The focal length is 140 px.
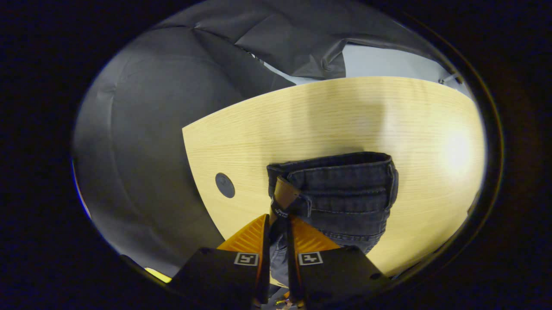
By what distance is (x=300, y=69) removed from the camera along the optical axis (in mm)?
642

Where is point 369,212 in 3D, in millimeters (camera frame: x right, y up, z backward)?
(83, -55, -94)

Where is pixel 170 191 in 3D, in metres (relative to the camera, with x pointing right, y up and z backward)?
(-0.265, -0.095, -0.258)

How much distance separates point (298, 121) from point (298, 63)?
0.73 metres

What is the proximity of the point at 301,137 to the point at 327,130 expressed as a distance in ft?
0.10

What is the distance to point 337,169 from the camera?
11.4cm

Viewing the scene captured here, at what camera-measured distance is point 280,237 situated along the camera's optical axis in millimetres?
111

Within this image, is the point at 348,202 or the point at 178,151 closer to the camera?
the point at 348,202

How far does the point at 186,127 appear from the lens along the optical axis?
27.6cm

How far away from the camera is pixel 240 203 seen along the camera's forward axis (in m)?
0.24

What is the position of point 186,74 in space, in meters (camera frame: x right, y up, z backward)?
(-0.272, 0.287, -0.271)

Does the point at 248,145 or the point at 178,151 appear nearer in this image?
the point at 248,145

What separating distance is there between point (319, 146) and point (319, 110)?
44 millimetres

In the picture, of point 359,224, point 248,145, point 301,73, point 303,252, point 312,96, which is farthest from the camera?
point 301,73

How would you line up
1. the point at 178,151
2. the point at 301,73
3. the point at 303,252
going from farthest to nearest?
the point at 301,73 → the point at 178,151 → the point at 303,252

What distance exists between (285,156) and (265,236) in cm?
10.4

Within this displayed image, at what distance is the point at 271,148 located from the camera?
0.17m

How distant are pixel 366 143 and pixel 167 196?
40.2 centimetres

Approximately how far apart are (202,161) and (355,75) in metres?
0.95

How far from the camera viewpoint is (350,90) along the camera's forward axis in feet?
0.36

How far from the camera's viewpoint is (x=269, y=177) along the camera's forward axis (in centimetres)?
17.1

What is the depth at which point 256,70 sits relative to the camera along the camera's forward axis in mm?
517

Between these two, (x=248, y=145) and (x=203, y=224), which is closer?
(x=248, y=145)
